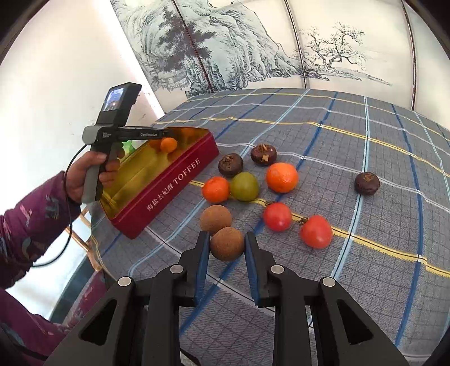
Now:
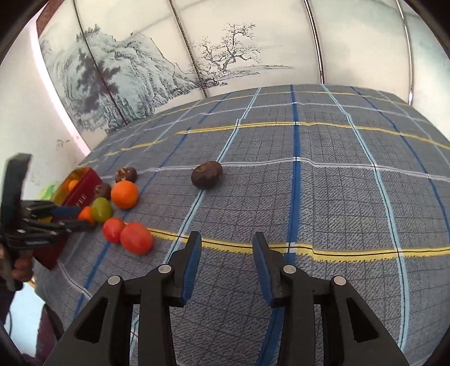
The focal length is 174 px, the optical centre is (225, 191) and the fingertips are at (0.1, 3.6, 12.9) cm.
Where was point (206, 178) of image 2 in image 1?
[372, 188]
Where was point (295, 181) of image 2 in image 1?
[419, 210]
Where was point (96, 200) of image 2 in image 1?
[241, 174]
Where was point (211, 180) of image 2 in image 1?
[373, 191]
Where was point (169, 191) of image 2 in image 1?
[328, 187]
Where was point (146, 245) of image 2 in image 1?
[329, 240]
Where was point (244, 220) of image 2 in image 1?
[393, 231]
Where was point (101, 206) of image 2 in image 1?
[249, 184]
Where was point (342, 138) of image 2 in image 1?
[438, 181]
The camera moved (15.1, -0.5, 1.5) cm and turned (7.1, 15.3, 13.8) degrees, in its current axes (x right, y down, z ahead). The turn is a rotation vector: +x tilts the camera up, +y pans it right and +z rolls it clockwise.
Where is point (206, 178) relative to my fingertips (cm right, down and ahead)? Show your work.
Match in image 1: (372, 188)
Lens distortion: too large to triangulate
Estimated depth ≈ 18.7 cm
Right of the camera = (x - centre x) × depth / focal length = (206 - 225) × 18.7 / 174 = -2.0 cm
Down from the camera = (y - centre y) × depth / focal length = (178 - 191) × 18.7 / 174 = -1.4 cm
From the fingertips = (right, down, depth) - fingertips = (-2.0, -1.4, 18.7) - (0.1, 3.6, 12.9) = (-2.1, -5.0, 5.8) cm
Between the fingers? no
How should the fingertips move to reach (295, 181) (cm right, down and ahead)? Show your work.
Match in image 1: (419, 210)
Lens distortion: too large to triangulate
Estimated depth ≈ 17.3 cm
Right of the camera ≈ 7.4 cm
Down from the camera ≈ -1.0 cm
From the fingertips = (right, down, depth) - fingertips = (7.4, -1.0, 17.3) - (0.1, 3.6, 12.9) = (7.3, -4.6, 4.4) cm
Between the fingers? no
